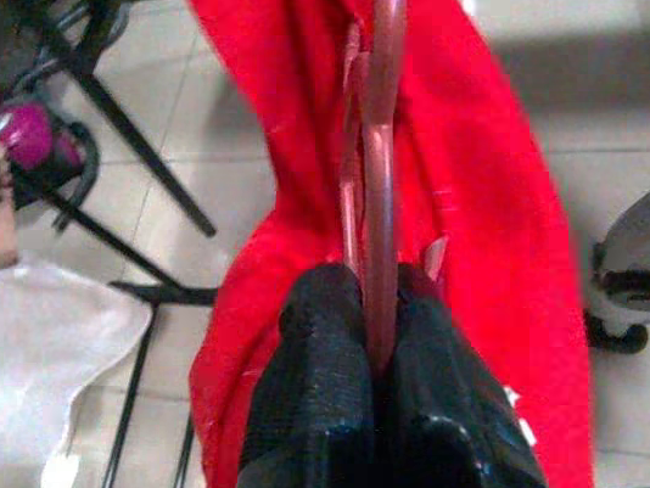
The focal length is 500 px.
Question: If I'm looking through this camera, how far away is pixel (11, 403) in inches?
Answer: 24.5 inches.

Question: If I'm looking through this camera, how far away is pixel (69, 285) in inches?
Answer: 23.2 inches.

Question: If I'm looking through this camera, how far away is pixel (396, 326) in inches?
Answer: 2.7 inches.

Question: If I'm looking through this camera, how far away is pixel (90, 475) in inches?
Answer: 34.5 inches.

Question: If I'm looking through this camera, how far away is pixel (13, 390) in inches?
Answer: 24.3 inches.

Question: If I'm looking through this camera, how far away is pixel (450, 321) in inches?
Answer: 2.7 inches.

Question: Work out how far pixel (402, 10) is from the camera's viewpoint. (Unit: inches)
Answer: 2.5 inches.

